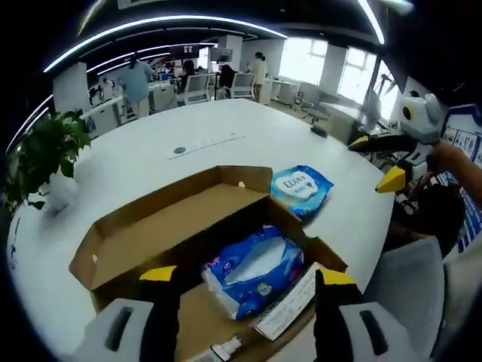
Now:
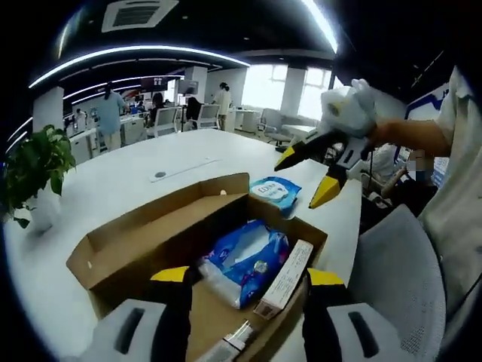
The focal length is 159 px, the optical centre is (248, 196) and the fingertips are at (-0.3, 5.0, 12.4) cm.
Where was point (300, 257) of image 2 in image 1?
[311, 286]
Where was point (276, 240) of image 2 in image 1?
[290, 259]
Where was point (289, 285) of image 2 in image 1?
[287, 318]
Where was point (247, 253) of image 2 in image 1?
[255, 268]
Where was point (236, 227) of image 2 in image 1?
[249, 233]
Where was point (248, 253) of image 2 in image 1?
[255, 271]
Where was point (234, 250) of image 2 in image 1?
[241, 264]
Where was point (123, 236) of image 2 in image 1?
[133, 226]
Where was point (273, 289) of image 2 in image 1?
[269, 319]
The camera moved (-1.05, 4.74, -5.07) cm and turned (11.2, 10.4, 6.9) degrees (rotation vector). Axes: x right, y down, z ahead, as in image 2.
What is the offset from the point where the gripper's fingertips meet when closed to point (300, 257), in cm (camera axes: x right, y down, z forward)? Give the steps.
Match in image 1: (311, 286)
Lens distortion: too large to triangulate
Depth by eye ≈ 20.3 cm
Right of the camera ≈ 7.4 cm
Down from the camera ≈ 8.5 cm
Offset = (right, down, depth) - fingertips = (7.4, 8.5, 20.3) - (-0.3, 5.0, 12.4) = (7.7, 3.5, 7.9) cm
Between the fingers? no
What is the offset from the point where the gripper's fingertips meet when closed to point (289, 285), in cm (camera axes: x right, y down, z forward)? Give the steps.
Match in image 1: (287, 318)
Lens distortion: too large to triangulate
Depth by eye ≈ 16.6 cm
Right of the camera ≈ 5.0 cm
Down from the camera ≈ 10.7 cm
Offset = (right, down, depth) - fingertips = (5.0, 10.7, 16.6) - (-0.3, 5.0, 12.4) = (5.3, 5.7, 4.2) cm
Between the fingers? no
